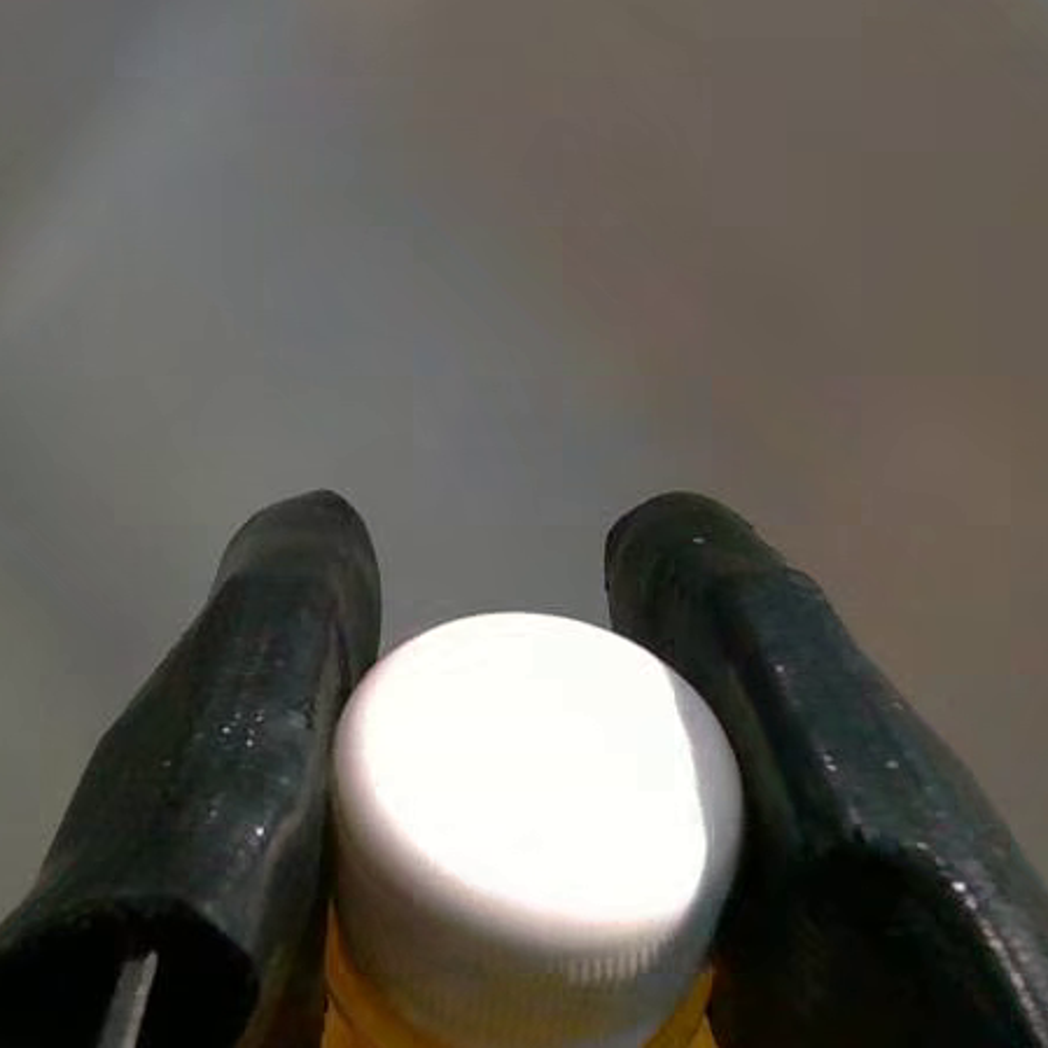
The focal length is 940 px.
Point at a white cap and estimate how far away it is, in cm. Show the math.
Position in the image: (533, 829)
Edges: (336, 826), (740, 842)
Size in the image = √((740 - 336)² + (842 - 826)²) = 404 px
Physical size ≈ 2.6 cm
Depth = focal length · physical size / size in the image = 940 · 2.6 / 404 = 6.0 cm
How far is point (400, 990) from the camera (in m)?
0.062
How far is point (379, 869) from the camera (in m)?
0.060
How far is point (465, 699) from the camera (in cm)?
6.7
